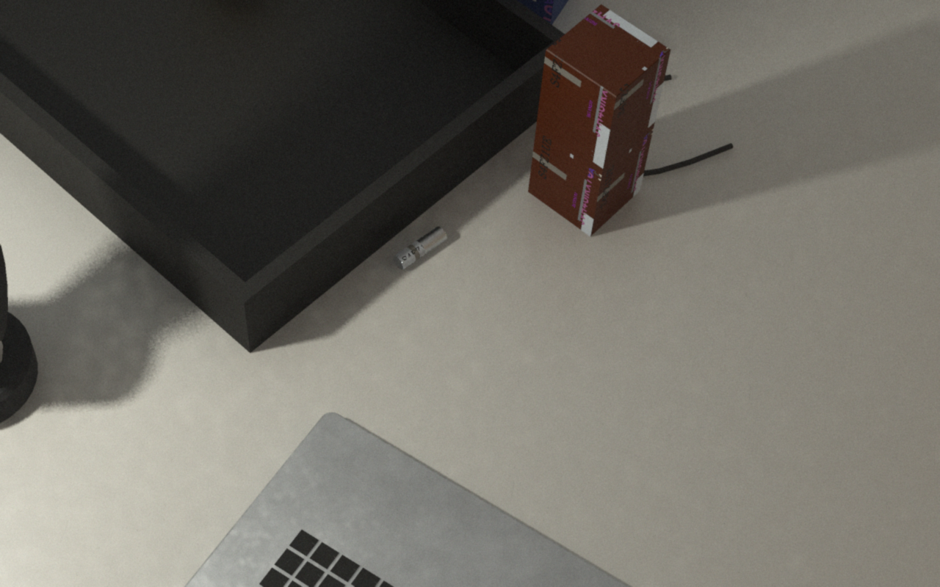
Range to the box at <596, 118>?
1.30 metres
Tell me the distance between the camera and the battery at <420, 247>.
1.39 metres
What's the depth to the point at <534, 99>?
1.46 metres
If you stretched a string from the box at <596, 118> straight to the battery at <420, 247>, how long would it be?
0.20 metres
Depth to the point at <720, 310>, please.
1.38 metres
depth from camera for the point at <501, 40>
1.50 metres
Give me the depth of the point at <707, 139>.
1.49 metres
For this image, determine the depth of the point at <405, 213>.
1.40 metres
